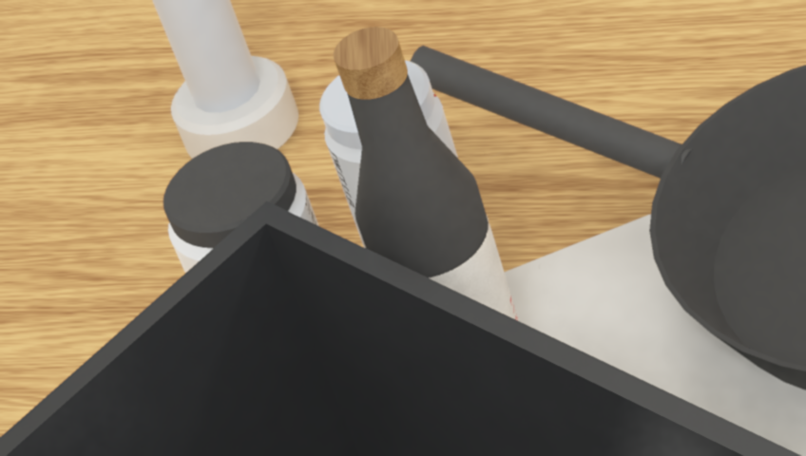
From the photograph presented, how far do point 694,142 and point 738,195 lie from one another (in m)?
0.04

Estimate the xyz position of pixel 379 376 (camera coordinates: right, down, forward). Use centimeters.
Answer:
(-1.1, 6.9, 95.2)

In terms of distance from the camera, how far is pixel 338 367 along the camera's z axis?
3.211 ft

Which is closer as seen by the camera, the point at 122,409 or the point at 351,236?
the point at 122,409

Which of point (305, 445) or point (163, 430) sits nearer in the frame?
point (163, 430)

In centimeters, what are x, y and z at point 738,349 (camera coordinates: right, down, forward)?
(16.0, 5.8, 97.3)

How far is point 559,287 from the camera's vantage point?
109.7 centimetres

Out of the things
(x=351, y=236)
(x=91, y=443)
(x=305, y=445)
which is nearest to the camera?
(x=91, y=443)

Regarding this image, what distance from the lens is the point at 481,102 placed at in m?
1.14

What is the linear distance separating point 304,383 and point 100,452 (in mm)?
124

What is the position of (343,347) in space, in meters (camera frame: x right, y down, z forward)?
(-0.028, 0.056, 0.959)

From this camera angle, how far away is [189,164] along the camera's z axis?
1.06m

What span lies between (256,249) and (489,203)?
25.9 cm

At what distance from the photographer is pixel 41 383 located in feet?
3.75

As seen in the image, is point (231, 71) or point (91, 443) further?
point (231, 71)

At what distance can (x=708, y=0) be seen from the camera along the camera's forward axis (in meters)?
1.25

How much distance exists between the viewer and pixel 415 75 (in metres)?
1.01

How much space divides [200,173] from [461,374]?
0.754 ft

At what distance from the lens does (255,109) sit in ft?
4.00

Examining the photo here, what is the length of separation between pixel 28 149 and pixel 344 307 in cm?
44.4

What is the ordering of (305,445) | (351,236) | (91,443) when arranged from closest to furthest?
1. (91,443)
2. (305,445)
3. (351,236)

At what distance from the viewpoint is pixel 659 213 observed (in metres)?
1.06

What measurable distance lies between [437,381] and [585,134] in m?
0.24
